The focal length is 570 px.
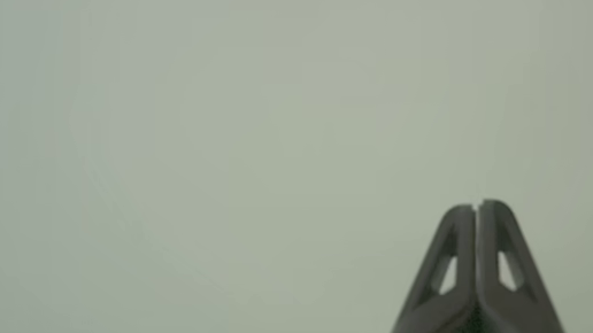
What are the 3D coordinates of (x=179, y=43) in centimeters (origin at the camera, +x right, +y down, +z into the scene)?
(-10.2, -11.2, 57.1)

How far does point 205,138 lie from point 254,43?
120 millimetres

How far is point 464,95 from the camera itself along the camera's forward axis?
552 mm

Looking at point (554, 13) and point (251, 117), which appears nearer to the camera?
point (554, 13)

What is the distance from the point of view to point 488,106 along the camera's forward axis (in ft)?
1.816

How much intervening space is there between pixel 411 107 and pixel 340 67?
80 millimetres

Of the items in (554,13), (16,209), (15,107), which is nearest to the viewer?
(554,13)

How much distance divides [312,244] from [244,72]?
8.66 inches

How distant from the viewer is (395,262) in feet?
2.249

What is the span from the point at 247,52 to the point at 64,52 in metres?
0.165

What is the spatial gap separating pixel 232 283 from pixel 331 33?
1.137 feet

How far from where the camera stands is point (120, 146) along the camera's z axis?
64.6cm

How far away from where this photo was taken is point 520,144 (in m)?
0.571

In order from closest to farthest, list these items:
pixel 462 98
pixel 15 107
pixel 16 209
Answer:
pixel 462 98 → pixel 15 107 → pixel 16 209

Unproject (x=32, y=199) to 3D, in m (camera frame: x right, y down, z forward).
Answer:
(-0.277, 0.037, 0.700)

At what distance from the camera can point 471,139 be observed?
578 millimetres

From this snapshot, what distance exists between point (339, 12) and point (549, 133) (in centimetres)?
24.7

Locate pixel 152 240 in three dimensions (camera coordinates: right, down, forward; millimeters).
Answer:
(-160, 86, 713)

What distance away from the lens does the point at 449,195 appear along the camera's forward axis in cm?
61.8

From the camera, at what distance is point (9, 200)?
70.4cm

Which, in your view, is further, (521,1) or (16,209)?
(16,209)

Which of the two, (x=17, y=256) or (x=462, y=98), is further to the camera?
(x=17, y=256)

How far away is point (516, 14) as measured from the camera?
0.499 metres
